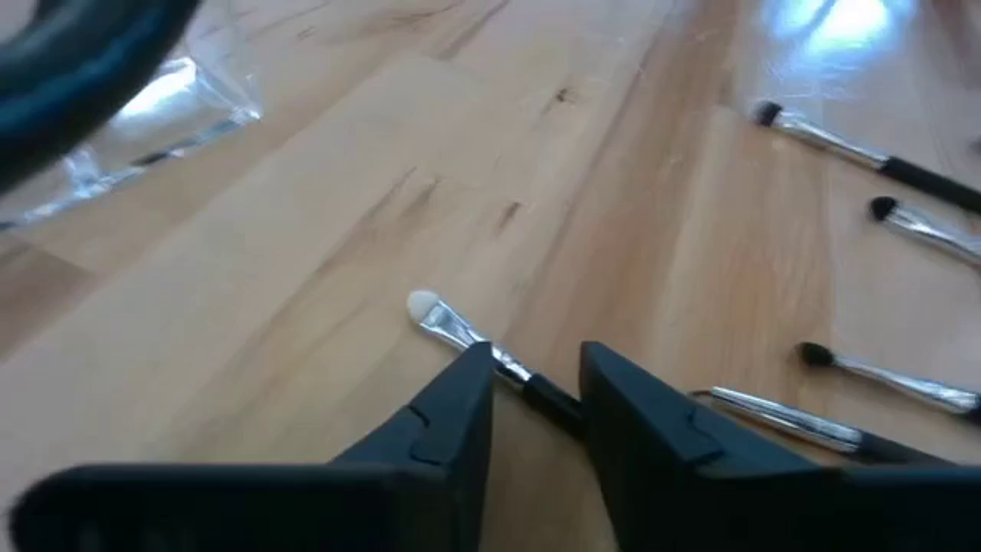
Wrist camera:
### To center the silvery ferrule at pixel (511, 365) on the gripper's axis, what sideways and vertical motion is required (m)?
It needs 0.006 m left and 0.001 m up.

